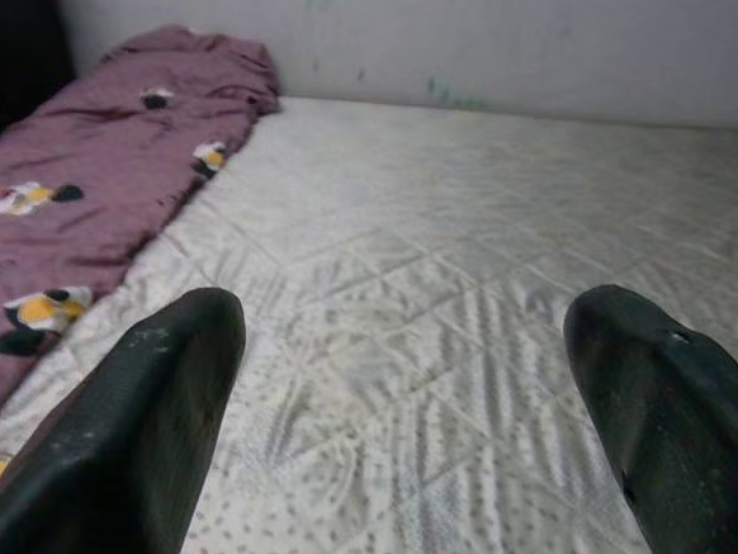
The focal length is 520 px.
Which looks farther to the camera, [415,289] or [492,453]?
[415,289]

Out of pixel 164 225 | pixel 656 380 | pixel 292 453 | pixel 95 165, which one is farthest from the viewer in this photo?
pixel 95 165

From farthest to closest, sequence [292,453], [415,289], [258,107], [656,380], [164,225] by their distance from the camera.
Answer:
[258,107], [164,225], [415,289], [292,453], [656,380]

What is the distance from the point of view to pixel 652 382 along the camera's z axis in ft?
0.235

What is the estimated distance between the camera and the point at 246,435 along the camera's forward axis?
48.6cm

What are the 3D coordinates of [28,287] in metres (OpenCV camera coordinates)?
(-0.408, 0.012, 0.623)

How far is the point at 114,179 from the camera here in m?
0.872

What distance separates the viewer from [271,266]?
716mm

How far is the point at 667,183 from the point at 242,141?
0.842 m

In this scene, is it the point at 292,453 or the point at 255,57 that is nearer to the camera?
the point at 292,453

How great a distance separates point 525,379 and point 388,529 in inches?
9.07

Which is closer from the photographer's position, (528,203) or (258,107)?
(528,203)

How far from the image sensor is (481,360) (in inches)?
22.88

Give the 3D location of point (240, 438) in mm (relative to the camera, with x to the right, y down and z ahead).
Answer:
(-121, 151, 484)

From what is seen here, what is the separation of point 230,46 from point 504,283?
3.061 ft

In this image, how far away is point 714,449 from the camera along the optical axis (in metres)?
0.060

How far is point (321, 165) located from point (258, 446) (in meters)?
0.633

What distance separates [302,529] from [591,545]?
9.21 inches

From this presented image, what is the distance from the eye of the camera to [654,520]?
0.073 m

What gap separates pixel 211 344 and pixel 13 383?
55.4 cm

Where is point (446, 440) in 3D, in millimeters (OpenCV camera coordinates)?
(74, 156, 491)

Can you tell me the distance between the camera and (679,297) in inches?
27.54

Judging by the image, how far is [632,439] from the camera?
78mm
